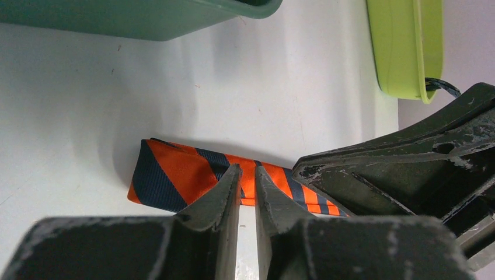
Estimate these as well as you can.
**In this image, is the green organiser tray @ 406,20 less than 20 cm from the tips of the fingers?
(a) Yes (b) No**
b

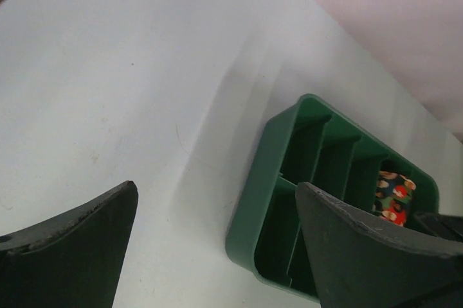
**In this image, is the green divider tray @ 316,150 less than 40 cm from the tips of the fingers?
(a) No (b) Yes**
b

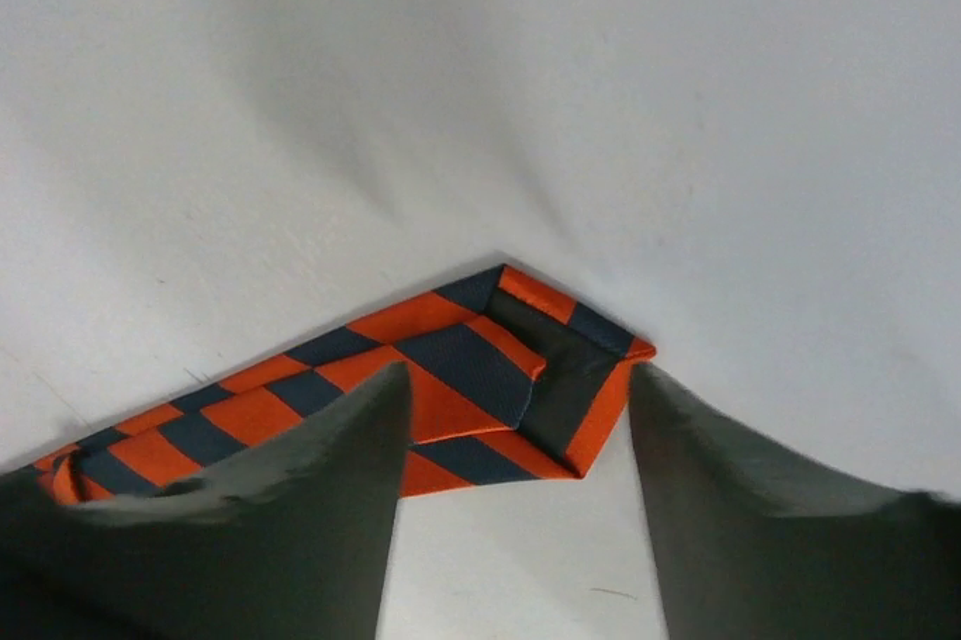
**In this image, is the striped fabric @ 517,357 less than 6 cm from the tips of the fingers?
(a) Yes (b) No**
a

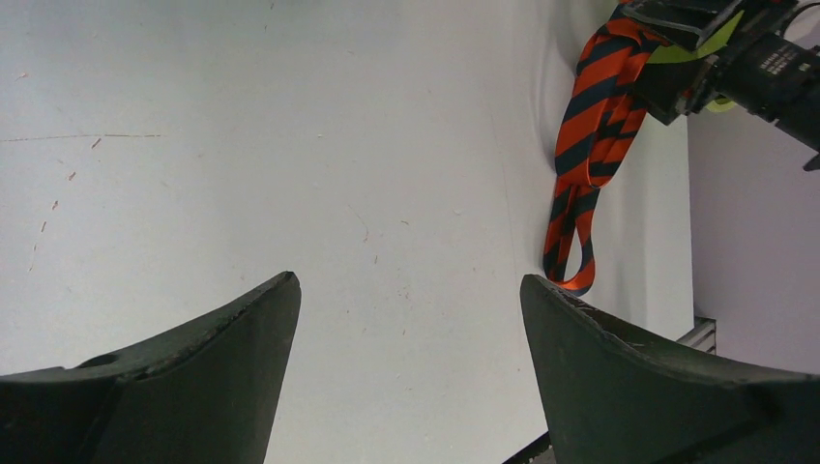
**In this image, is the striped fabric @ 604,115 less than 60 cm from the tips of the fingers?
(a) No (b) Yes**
b

